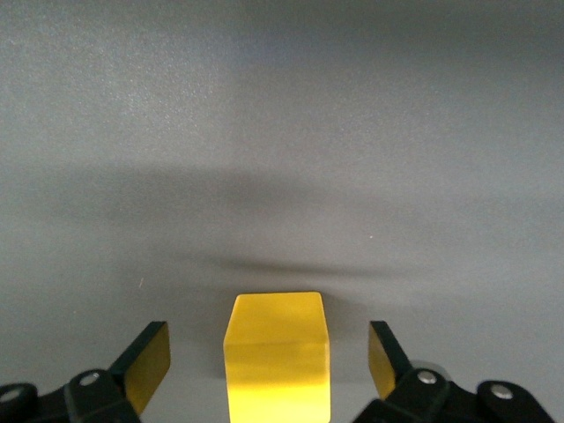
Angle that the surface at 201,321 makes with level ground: 0°
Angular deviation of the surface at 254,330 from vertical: 0°
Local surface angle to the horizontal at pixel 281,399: 3°
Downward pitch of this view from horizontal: 78°
